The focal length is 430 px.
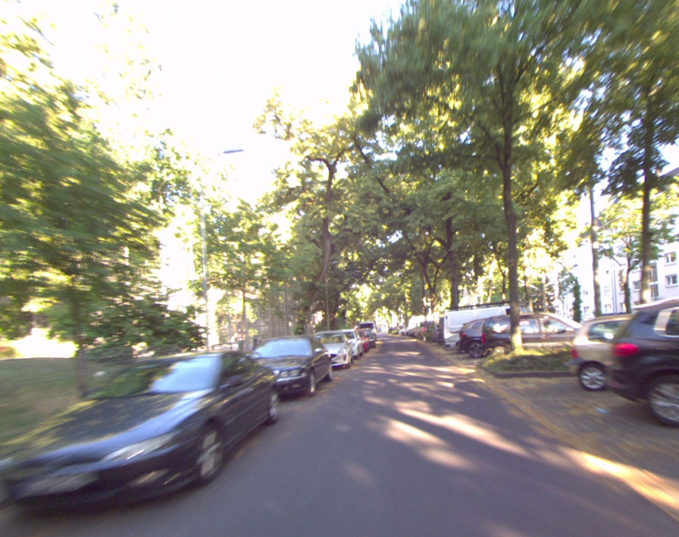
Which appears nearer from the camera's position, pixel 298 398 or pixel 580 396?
pixel 580 396

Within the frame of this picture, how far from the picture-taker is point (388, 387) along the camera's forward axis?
36.2ft

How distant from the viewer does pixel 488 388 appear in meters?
9.75

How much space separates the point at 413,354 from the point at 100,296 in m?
16.2

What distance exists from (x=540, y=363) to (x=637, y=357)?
562 cm

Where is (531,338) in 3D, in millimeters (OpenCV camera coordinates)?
(6247, 2225, 12944)

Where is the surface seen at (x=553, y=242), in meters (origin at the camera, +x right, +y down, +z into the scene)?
(15.14, -1.85, 28.69)

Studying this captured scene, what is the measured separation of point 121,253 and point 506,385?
884cm

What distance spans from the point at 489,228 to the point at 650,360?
1632 centimetres

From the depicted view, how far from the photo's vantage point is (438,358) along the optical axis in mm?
19052

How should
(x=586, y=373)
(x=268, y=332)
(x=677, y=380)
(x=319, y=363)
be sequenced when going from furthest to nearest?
1. (x=268, y=332)
2. (x=319, y=363)
3. (x=586, y=373)
4. (x=677, y=380)

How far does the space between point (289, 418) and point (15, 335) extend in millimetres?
25734

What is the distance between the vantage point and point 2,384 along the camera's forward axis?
31.8ft

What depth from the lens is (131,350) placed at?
1585 cm

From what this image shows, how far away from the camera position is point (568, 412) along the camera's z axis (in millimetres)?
6596

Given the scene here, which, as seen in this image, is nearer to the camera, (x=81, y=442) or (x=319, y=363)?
(x=81, y=442)

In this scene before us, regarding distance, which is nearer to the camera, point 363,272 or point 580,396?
point 580,396

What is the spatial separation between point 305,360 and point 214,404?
17.3 ft

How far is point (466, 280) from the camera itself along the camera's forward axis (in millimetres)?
50261

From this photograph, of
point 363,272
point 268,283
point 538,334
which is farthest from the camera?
point 363,272

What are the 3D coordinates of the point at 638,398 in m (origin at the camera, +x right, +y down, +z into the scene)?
(3.92, 1.68, 4.92)

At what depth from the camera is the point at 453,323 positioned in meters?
19.9

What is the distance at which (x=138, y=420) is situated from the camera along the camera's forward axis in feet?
14.7
